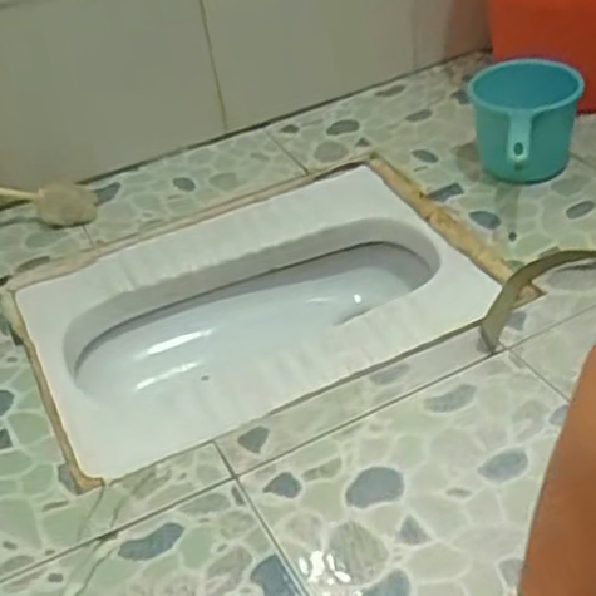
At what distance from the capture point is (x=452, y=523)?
2.209ft

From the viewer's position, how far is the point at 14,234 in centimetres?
113.3

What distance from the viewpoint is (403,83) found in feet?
4.347

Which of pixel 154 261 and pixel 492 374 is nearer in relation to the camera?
pixel 492 374

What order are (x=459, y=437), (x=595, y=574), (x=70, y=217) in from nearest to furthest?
(x=595, y=574) → (x=459, y=437) → (x=70, y=217)

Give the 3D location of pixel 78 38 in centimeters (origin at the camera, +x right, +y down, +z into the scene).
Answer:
(-31.7, -37.6, 125.9)

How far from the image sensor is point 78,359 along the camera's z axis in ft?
3.247

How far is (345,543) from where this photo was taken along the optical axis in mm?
678

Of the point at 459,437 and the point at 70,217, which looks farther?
the point at 70,217

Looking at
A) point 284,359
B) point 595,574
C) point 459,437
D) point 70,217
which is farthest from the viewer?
point 70,217

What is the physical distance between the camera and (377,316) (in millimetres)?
936

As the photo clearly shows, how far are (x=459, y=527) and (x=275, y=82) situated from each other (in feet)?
3.223

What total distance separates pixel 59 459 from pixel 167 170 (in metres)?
0.532

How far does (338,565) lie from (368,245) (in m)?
0.519

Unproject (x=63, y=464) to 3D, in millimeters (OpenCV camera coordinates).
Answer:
(-216, 155, 791)

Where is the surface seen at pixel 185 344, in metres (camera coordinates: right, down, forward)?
(-0.136, 0.057, 1.037)

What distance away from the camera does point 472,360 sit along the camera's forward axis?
0.828 m

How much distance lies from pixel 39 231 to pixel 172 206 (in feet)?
0.569

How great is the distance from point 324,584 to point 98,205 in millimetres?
672

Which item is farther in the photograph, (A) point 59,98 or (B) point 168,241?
(A) point 59,98

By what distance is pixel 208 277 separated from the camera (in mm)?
1065

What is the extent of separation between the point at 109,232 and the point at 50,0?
31.1cm

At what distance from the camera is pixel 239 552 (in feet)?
2.244
